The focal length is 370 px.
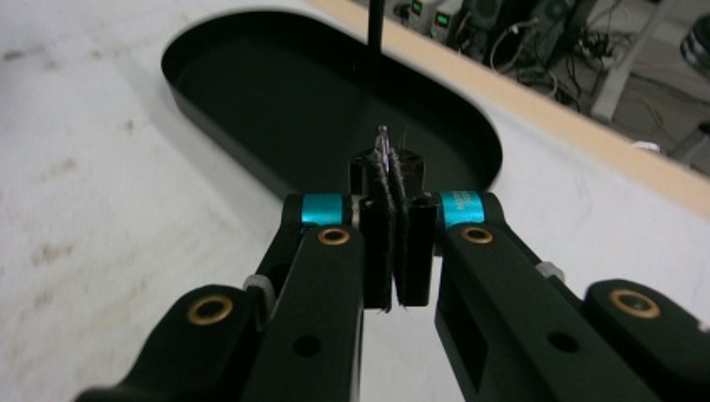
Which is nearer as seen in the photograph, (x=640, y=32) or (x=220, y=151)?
(x=220, y=151)

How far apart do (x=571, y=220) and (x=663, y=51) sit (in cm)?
208.1

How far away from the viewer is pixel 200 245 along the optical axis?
0.720 ft

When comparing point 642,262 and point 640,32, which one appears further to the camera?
point 640,32

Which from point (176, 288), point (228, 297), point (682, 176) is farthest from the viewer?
point (682, 176)

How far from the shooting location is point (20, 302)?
0.193 meters

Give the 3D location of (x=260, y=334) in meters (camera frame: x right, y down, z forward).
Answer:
(-0.016, 0.023, 0.063)

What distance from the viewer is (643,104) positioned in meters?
1.431

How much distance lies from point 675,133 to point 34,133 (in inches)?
70.35

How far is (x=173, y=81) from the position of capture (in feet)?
1.013

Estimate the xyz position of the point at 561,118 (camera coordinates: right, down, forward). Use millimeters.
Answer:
(193, -77, 336)

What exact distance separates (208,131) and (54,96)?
15.3cm

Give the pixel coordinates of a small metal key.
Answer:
(384,143)

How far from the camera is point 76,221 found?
0.742ft

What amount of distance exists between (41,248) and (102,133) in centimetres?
10.4

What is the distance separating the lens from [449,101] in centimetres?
28.2

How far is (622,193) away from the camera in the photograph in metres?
0.264

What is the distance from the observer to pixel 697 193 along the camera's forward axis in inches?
10.70
